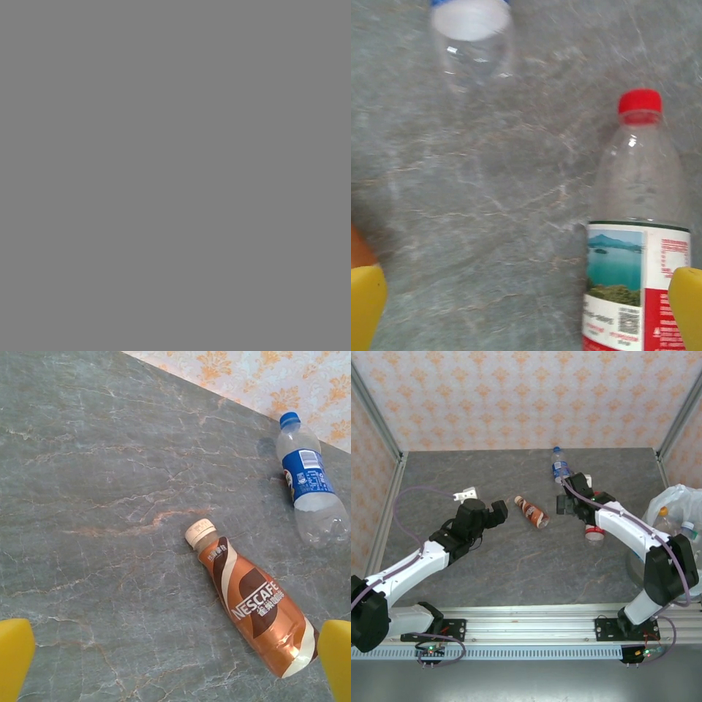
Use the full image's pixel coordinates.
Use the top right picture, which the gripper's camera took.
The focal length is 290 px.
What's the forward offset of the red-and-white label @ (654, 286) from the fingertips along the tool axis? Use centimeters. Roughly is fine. In the gripper's forward direction, the gap from the tips to the red-and-white label @ (654, 286) measures 5 centimeters.
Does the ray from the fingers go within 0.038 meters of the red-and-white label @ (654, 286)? No.
